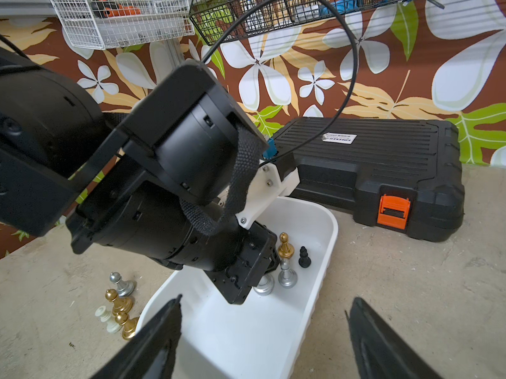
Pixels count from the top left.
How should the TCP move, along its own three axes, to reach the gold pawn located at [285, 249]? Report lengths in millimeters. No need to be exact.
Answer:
30 millimeters right, 130 millimeters down, 186 millimeters forward
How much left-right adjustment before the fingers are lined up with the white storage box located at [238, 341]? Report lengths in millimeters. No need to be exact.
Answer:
30 millimeters left
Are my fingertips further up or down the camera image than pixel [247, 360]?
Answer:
up
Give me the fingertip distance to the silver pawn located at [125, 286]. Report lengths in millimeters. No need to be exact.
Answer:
323 millimeters
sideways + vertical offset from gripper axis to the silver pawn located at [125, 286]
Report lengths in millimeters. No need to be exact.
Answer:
213 millimeters left, 180 millimeters down
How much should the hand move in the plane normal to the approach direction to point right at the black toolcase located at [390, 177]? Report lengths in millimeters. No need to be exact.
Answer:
183 millimeters right, 37 millimeters down
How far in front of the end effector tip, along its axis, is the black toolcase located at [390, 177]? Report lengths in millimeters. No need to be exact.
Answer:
225 millimeters
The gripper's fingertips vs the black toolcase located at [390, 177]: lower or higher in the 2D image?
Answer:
lower
